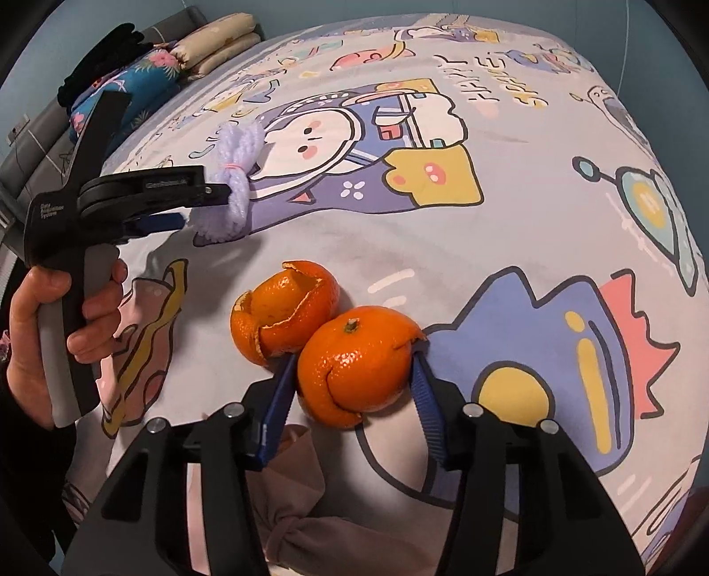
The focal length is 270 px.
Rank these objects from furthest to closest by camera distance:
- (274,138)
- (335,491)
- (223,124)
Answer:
(223,124), (274,138), (335,491)

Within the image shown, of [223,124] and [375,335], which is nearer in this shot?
[375,335]

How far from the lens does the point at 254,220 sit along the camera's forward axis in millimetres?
206

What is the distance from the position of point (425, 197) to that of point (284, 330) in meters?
0.127

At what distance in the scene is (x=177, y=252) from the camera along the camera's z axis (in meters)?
0.217

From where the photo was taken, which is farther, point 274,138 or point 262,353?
point 274,138

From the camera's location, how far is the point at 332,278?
0.448ft

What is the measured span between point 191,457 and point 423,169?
0.217m

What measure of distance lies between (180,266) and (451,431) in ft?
0.775

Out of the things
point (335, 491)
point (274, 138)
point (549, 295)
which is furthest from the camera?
point (274, 138)

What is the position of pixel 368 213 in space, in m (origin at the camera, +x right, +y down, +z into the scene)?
(0.010, -0.050, 0.179)

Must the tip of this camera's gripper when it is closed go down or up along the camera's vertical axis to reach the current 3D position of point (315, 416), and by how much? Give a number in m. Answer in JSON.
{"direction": "down", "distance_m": 0.020}

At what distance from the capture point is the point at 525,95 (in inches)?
8.55

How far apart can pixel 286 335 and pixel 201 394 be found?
0.267 ft

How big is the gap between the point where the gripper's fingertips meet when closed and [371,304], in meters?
0.034

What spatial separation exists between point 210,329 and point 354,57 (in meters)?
0.533

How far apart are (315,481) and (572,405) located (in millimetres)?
130

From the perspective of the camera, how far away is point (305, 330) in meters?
0.120

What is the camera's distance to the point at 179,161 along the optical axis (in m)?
0.333

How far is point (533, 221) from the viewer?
0.481 feet

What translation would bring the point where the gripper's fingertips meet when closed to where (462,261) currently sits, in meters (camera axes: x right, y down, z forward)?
(0.061, -0.052, 0.018)

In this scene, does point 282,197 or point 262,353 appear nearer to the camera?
point 262,353

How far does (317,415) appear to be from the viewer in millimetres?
108

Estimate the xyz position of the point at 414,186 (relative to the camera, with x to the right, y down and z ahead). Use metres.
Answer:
(0.044, -0.073, 0.182)

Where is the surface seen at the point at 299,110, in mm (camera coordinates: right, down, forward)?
(-71, -230, 295)

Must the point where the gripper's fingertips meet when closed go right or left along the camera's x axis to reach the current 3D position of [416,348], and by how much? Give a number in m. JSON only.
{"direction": "right", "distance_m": 0.026}

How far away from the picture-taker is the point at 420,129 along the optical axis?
21.5 centimetres
